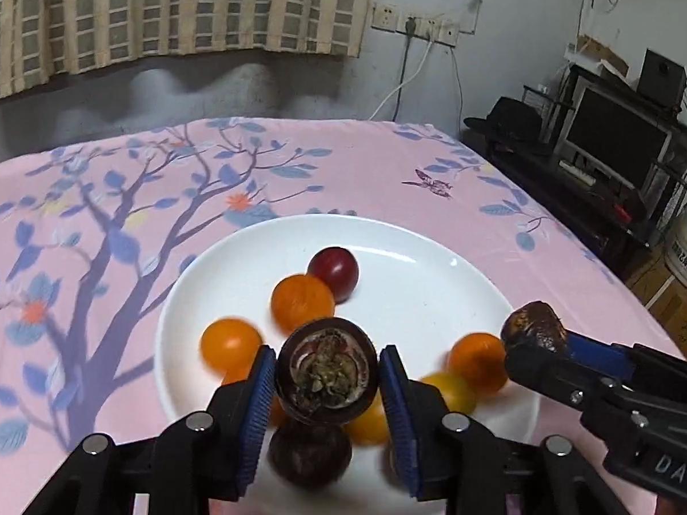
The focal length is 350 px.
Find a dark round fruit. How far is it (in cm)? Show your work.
Pixel: (335, 266)
Edges: (319, 252), (354, 289)
Size in pixels = √((354 − 319)² + (289 − 252)²) = 51 px
Actual size ≈ 3.8 cm
Distance = focal length × actual size ÷ size in pixels = 350 × 3.8 ÷ 51 = 26.1 cm
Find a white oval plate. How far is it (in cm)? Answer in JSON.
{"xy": [418, 297], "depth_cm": 28.8}
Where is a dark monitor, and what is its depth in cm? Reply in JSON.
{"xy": [592, 135], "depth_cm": 103.7}
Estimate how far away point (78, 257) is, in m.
0.264
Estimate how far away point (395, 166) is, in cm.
48.9
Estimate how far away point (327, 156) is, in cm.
48.0
